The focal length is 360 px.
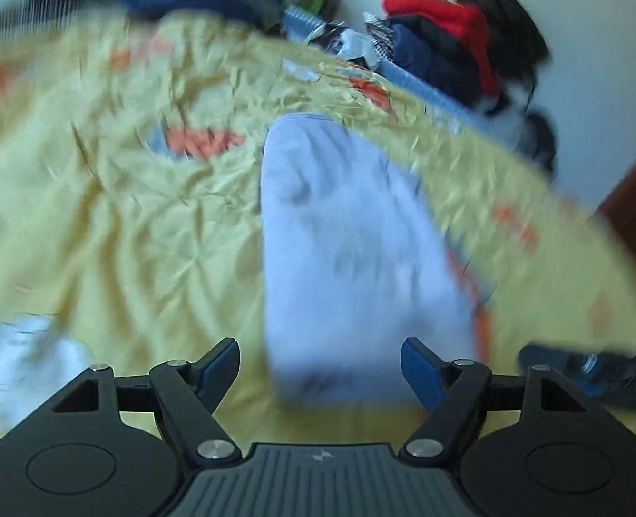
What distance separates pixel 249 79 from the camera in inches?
15.31

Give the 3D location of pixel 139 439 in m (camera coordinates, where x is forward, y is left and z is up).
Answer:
(0.057, 0.035, -0.036)

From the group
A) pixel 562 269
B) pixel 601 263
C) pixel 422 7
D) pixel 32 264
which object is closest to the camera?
pixel 32 264

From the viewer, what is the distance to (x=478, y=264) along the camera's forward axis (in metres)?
0.336

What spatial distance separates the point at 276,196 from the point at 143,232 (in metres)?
0.095

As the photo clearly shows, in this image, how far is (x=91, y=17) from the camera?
1.266ft

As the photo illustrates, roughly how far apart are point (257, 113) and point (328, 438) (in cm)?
31.3

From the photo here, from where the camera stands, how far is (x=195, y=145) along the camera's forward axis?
10.80 inches

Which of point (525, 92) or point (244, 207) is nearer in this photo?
point (244, 207)

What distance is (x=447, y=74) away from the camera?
4.374 feet

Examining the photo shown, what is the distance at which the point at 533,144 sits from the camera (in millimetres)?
1613

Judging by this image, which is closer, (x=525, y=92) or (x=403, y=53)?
(x=403, y=53)

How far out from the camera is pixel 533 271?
1.294ft

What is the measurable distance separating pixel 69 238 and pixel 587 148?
2.393 metres

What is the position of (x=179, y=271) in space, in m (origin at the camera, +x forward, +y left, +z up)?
(0.192, 0.079, -0.008)

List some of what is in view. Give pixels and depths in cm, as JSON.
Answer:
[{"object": "folded pale lilac garment", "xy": [348, 251], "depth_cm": 23.4}, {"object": "yellow bedspread", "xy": [102, 227], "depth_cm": 18.2}, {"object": "small white cloth", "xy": [25, 362], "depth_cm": 11.9}]

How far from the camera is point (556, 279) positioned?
41.7cm

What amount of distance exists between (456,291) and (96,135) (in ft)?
0.975
